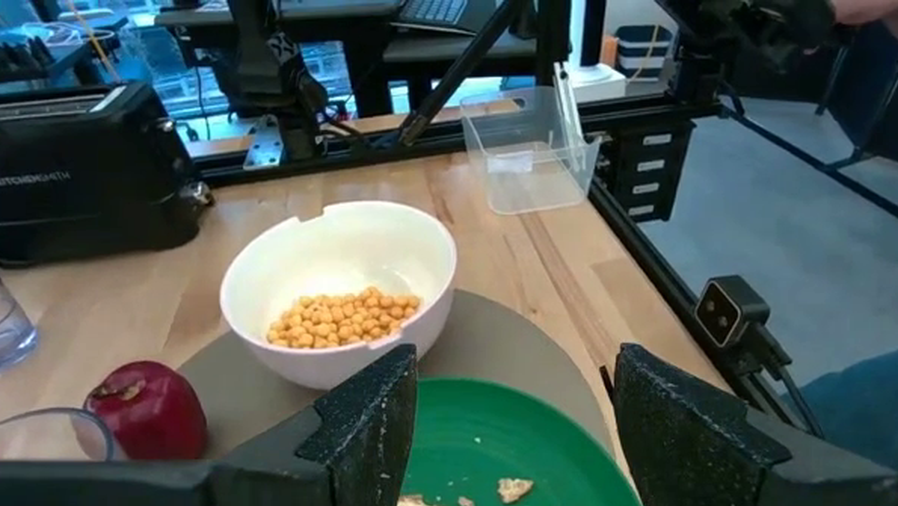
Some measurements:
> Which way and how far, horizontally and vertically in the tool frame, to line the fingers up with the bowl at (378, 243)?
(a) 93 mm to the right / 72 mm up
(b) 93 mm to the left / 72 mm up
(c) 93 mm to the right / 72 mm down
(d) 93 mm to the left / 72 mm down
d
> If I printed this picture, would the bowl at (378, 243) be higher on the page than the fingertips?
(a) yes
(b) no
a
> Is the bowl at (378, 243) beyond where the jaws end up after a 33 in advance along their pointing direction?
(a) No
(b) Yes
a
